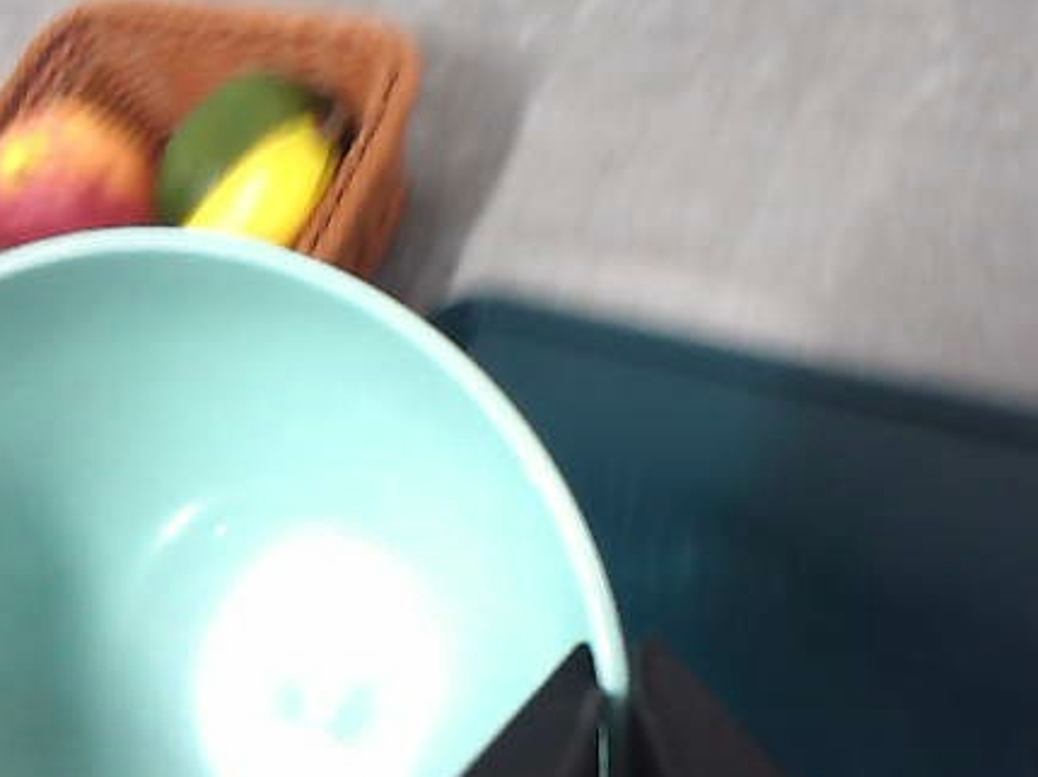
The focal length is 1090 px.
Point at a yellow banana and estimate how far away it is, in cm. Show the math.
Position in the image: (273, 184)
Endpoints: (237, 162), (304, 221)
Span in pixels = √((304 - 237)² + (221 - 162)²) = 89 px
Physical span ≈ 3.1 cm
Depth = focal length · physical span / span in pixels = 1090 · 3.1 / 89 = 38.0 cm
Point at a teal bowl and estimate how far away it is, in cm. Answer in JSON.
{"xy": [203, 558], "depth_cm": 16.6}
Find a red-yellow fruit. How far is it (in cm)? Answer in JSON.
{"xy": [66, 167], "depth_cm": 41.1}
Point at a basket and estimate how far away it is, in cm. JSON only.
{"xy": [146, 59], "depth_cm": 46.5}
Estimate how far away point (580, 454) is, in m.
0.39
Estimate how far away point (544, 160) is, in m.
0.45
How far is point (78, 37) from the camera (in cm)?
46.2
